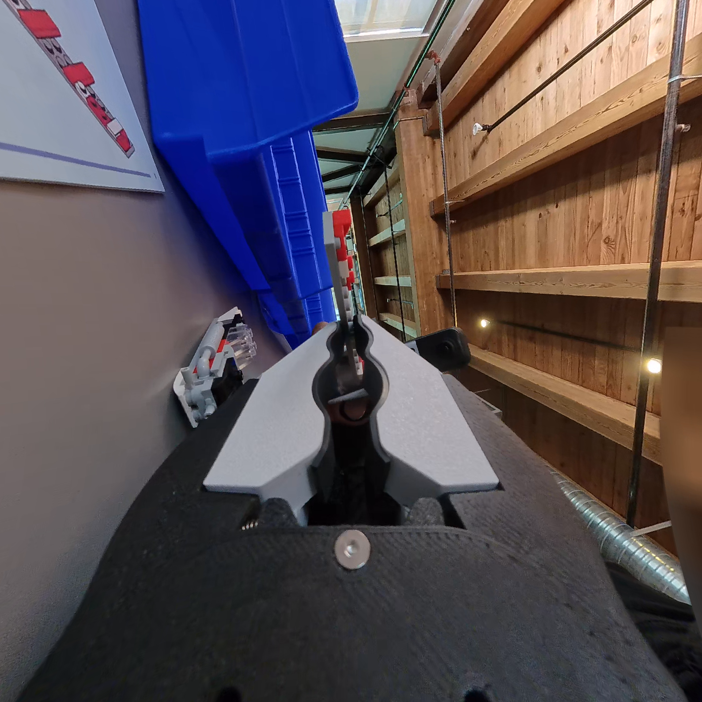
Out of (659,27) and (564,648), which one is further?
(659,27)

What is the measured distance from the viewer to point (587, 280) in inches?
97.46

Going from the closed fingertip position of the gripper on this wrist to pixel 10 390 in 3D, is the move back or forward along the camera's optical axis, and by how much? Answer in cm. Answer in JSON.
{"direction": "back", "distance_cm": 9.5}

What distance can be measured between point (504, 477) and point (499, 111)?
4786mm

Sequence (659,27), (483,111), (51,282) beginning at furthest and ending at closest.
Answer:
(483,111)
(659,27)
(51,282)

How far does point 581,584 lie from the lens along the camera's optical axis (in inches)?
1.94

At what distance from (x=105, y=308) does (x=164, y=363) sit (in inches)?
1.30

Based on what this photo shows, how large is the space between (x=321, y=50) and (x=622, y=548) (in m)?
2.993

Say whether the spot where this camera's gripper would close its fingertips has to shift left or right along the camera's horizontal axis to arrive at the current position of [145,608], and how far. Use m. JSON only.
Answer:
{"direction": "left", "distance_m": 0.031}

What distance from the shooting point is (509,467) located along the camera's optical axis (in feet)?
0.222

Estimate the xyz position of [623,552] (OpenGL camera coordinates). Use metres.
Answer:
(1.824, -1.345, -1.968)

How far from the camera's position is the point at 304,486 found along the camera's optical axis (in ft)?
0.230

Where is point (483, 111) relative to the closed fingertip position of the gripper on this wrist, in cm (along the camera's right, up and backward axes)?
(169.0, 303.5, -360.3)

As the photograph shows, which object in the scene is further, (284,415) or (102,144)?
(102,144)

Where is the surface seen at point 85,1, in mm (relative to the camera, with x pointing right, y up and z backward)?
(-98, 129, -109)

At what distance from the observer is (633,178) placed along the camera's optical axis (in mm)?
2275

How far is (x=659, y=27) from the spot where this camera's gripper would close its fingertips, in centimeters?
348.6

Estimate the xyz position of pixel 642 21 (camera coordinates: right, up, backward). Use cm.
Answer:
(202.4, 229.3, -204.6)

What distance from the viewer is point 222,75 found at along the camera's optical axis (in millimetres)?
148

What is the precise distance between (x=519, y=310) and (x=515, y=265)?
22.63 inches

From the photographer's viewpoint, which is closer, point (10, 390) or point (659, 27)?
point (10, 390)

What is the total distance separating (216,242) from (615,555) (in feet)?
9.768

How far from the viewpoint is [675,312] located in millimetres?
2175

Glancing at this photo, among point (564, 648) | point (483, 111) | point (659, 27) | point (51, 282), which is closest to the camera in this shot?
point (564, 648)

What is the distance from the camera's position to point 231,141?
141mm

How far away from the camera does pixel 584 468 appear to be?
3288 mm

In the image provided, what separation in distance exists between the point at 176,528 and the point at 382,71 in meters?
5.554
